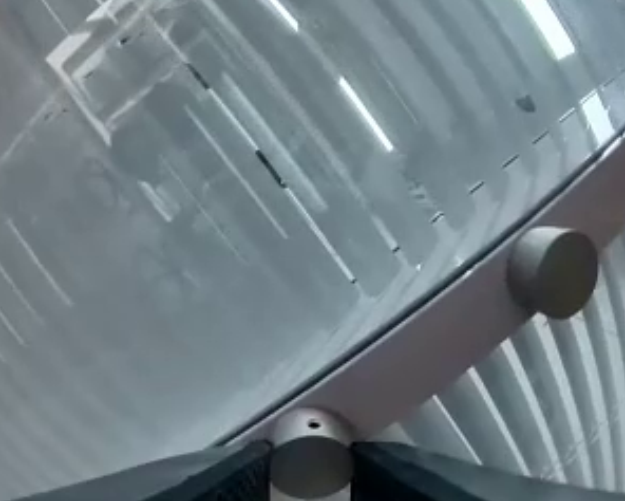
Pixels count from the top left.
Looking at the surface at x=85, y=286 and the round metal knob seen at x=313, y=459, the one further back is the surface at x=85, y=286.
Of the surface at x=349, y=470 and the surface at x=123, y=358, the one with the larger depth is the surface at x=123, y=358.
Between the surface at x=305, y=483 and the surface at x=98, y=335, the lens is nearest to the surface at x=305, y=483.
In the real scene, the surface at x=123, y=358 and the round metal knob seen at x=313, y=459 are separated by 9.4 cm, point to point.
